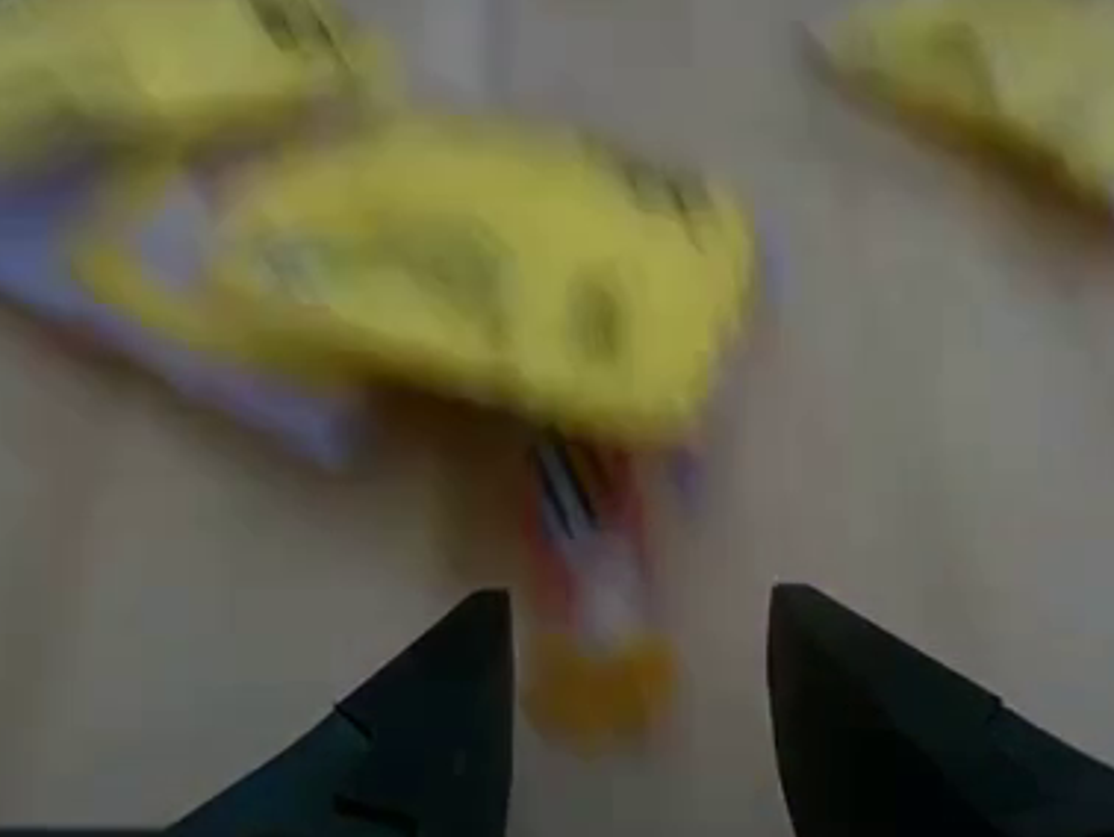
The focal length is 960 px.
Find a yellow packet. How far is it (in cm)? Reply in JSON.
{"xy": [523, 269], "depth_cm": 12.3}
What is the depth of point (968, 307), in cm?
16.0
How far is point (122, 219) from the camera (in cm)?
14.1
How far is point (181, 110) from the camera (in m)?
0.148
